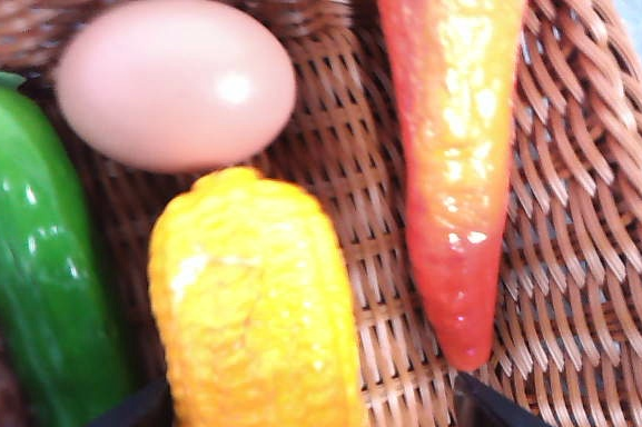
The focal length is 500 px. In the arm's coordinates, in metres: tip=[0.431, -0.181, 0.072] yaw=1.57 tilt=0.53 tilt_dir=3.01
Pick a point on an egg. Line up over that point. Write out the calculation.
Egg: at (175, 83)
Going straight down, the gripper lands at: (319, 388)
Gap right in the picture ≈ -0.035 m
Gap up in the picture ≈ 0.074 m
Picture right, in the arm's axes = (cos(yaw), sin(yaw)) = (cos(1.57), sin(1.57)) = (0.001, 1.000)
Picture up, in the arm's axes = (-sin(yaw), cos(yaw)) = (-1.000, 0.001)
Move = gap right × picture right + gap up × picture up = -0.035 × (0.001, 1.000) + 0.074 × (-1.000, 0.001) = (-0.074, -0.035) m
Goal = tip + move = (0.431, -0.181) + (-0.074, -0.035) = (0.357, -0.216) m
Distance to move = √((-0.074)² + (-0.035)²) = 0.082 m
Lined up to begin with (within 0.02 m)? 0.082 ≥ 0.02, so no
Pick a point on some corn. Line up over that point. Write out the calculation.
Corn: at (257, 368)
Going straight down, the gripper lands at: (319, 388)
Gap right in the picture ≈ -0.014 m
Gap up in the picture ≈ 0.005 m
Picture right, in the arm's axes = (cos(yaw), sin(yaw)) = (cos(1.57), sin(1.57)) = (0.001, 1.000)
Picture up, in the arm's axes = (-sin(yaw), cos(yaw)) = (-1.000, 0.001)
Move = gap right × picture right + gap up × picture up = -0.014 × (0.001, 1.000) + 0.005 × (-1.000, 0.001) = (-0.005, -0.014) m
Goal = tip + move = (0.431, -0.181) + (-0.005, -0.014) = (0.426, -0.195) m
Distance to move = √((-0.005)² + (-0.014)²) = 0.015 m
Lined up to begin with (within 0.02 m)? 0.015 < 0.02, so yes
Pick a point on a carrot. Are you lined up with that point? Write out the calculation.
Carrot: at (452, 167)
Going straight down, the gripper lands at: (319, 388)
Gap right in the picture ≈ 0.034 m
Gap up in the picture ≈ 0.055 m
Picture right, in the arm's axes = (cos(yaw), sin(yaw)) = (cos(1.57), sin(1.57)) = (0.001, 1.000)
Picture up, in the arm's axes = (-sin(yaw), cos(yaw)) = (-1.000, 0.001)
Move = gap right × picture right + gap up × picture up = 0.034 × (0.001, 1.000) + 0.055 × (-1.000, 0.001) = (-0.055, 0.034) m
Goal = tip + move = (0.431, -0.181) + (-0.055, 0.034) = (0.376, -0.147) m
Distance to move = √((-0.055)² + 0.034²) = 0.065 m
Lined up (within 0.02 m)? 0.065 ≥ 0.02, so no
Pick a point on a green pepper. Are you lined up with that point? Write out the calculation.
Green pepper: at (29, 246)
Going straight down, the gripper lands at: (319, 388)
Gap right in the picture ≈ -0.070 m
Gap up in the picture ≈ 0.035 m
Picture right, in the arm's axes = (cos(yaw), sin(yaw)) = (cos(1.57), sin(1.57)) = (0.001, 1.000)
Picture up, in the arm's axes = (-sin(yaw), cos(yaw)) = (-1.000, 0.001)
Move = gap right × picture right + gap up × picture up = -0.070 × (0.001, 1.000) + 0.035 × (-1.000, 0.001) = (-0.035, -0.070) m
Goal = tip + move = (0.431, -0.181) + (-0.035, -0.070) = (0.396, -0.251) m
Distance to move = √((-0.035)² + (-0.070)²) = 0.078 m
Lined up (within 0.02 m)? 0.078 ≥ 0.02, so no
